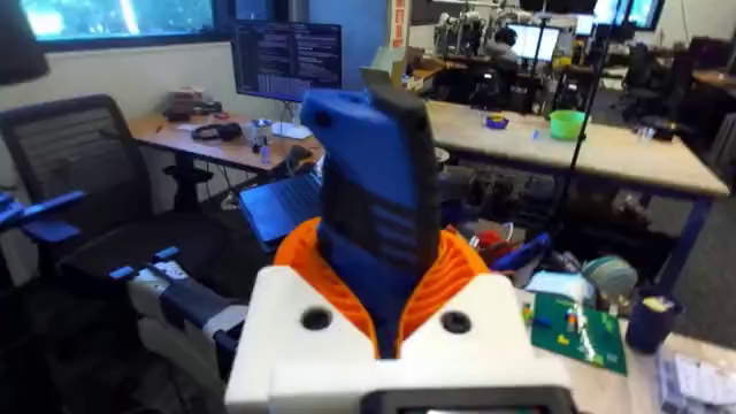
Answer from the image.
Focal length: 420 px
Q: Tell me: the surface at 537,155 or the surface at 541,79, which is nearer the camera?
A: surface at 537,155
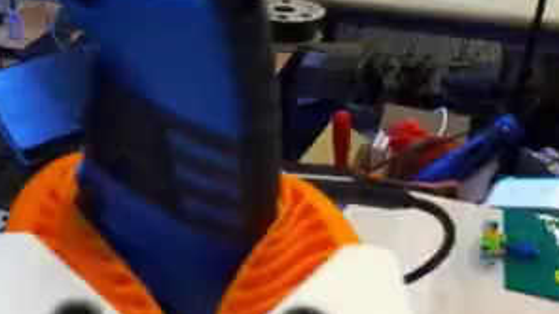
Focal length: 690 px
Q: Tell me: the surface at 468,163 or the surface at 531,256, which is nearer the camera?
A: surface at 531,256
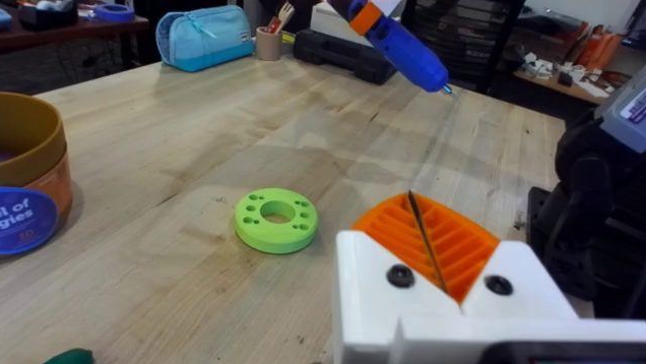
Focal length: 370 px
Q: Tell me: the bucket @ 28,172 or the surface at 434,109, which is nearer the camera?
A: bucket @ 28,172
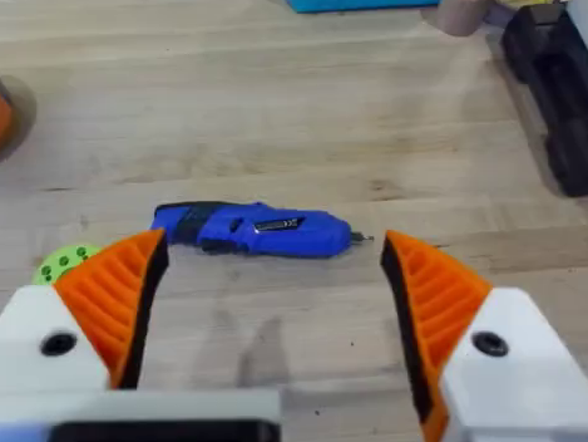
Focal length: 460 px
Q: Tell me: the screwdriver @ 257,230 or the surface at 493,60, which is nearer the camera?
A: screwdriver @ 257,230
